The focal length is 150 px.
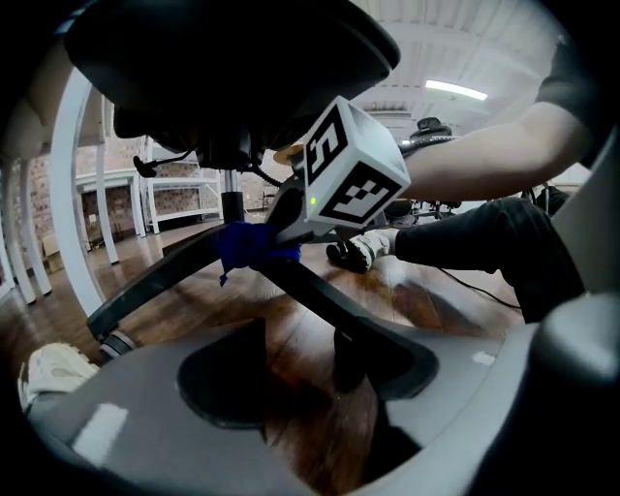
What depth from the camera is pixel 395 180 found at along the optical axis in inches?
3.53

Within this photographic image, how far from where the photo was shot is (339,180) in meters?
0.09

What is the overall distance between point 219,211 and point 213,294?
2123 mm

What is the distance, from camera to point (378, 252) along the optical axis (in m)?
0.39

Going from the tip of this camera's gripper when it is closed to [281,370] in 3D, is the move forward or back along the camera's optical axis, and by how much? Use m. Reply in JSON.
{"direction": "forward", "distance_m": 0.053}

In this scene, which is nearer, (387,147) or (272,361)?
(387,147)

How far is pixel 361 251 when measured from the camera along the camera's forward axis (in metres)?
0.38

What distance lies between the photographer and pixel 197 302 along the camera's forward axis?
285 mm

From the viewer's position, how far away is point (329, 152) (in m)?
0.09

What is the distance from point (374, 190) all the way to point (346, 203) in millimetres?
23

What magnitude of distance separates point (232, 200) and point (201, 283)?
10.49 inches

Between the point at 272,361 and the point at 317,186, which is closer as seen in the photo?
the point at 317,186

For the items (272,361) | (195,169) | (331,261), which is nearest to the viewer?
(272,361)

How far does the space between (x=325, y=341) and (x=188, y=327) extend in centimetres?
26.1

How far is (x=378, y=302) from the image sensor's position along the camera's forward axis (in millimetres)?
298

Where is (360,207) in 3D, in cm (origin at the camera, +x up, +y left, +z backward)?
(3.2, -4.1, -11.2)

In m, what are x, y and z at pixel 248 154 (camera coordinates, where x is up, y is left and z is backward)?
(0.153, 0.100, -0.207)

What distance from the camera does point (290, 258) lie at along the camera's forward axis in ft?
0.73

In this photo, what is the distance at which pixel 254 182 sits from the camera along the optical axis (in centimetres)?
321.6

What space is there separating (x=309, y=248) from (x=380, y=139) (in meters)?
0.58

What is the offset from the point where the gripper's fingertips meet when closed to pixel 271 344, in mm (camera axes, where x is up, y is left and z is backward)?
(-103, 68, -95)

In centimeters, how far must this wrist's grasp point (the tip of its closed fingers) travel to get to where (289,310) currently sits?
19.6

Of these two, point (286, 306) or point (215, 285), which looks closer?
point (286, 306)

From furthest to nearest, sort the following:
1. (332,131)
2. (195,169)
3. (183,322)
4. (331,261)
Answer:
(195,169), (331,261), (183,322), (332,131)

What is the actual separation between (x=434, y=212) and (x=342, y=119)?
6.699 ft

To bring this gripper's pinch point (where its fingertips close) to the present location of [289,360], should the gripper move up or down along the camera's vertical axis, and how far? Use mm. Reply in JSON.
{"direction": "down", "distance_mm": 111}

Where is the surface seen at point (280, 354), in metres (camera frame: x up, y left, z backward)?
(-0.162, 0.043, -0.189)
